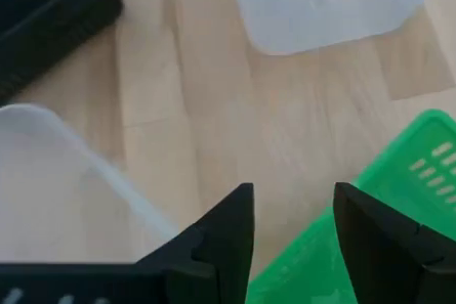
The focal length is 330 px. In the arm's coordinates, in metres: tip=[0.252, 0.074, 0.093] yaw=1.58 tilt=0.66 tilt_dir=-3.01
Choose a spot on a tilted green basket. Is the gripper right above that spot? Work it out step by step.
Tilted green basket: at (446, 199)
Where the gripper would land: (293, 216)
Gap right in the image: about 0.087 m
Gap up in the image: about 0.008 m
Image right, in the arm's axes = (cos(yaw), sin(yaw)) = (cos(1.58), sin(1.58)) = (-0.009, 1.000)
Image up, in the arm's axes = (-sin(yaw), cos(yaw)) = (-1.000, -0.009)
Move = gap right * image right + gap up * image up = 0.087 * (-0.009, 1.000) + 0.008 * (-1.000, -0.009) = (-0.009, 0.087) m
New position = tip + move = (0.252, 0.074) + (-0.009, 0.087) = (0.243, 0.161) m
Distance to move = sqrt((-0.009)^2 + 0.087^2) = 0.087 m
Lined up (within 0.02 m)? 0.087 >= 0.02, so no
